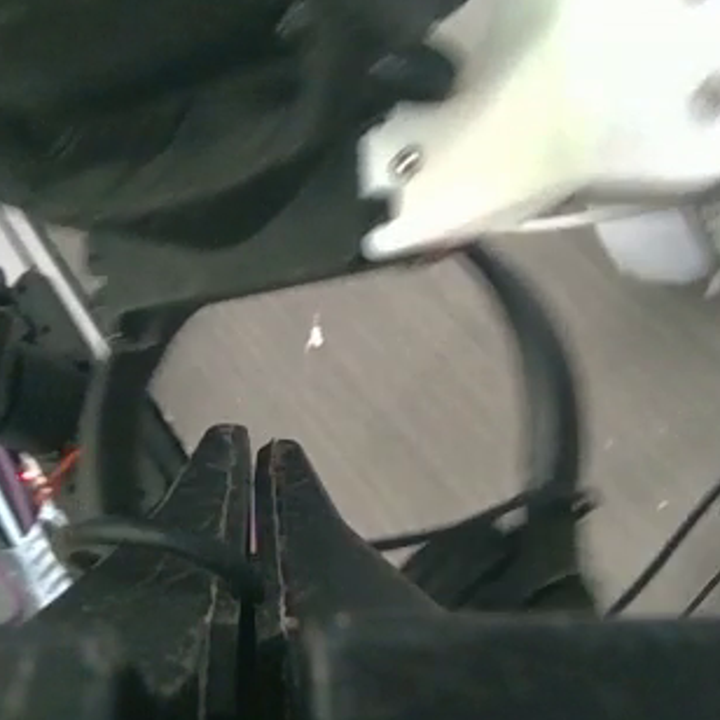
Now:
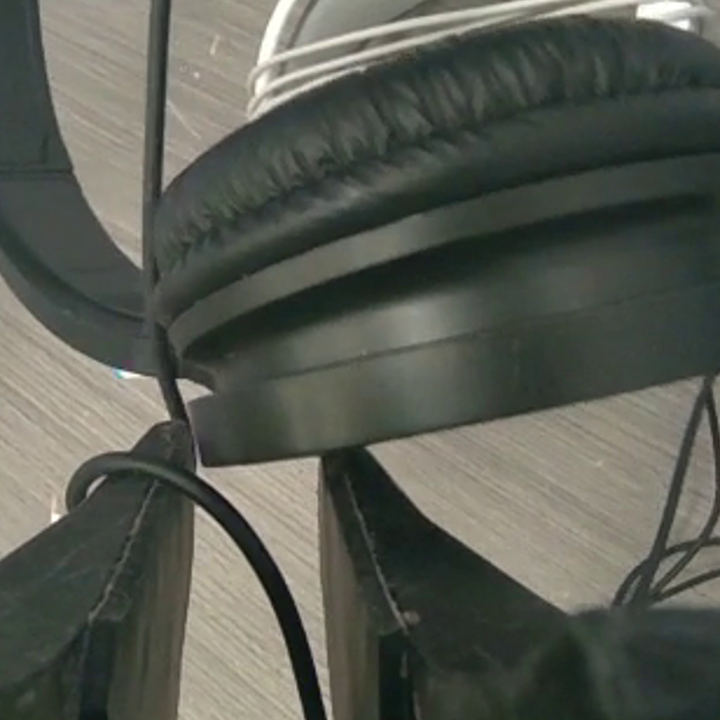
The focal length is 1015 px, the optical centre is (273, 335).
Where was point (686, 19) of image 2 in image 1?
out of view
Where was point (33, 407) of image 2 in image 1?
hidden
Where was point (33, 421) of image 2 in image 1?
hidden
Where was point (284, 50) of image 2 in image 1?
out of view
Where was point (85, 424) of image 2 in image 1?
hidden
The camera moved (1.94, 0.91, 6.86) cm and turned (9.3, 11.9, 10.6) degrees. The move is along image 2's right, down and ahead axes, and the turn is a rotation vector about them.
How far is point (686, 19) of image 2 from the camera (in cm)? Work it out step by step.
Match in image 1: out of view, so can't triangulate
Depth by eye ≈ 34.6 cm
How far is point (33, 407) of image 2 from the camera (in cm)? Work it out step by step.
Match in image 1: hidden, so can't triangulate
Depth by eye ≈ 48.9 cm
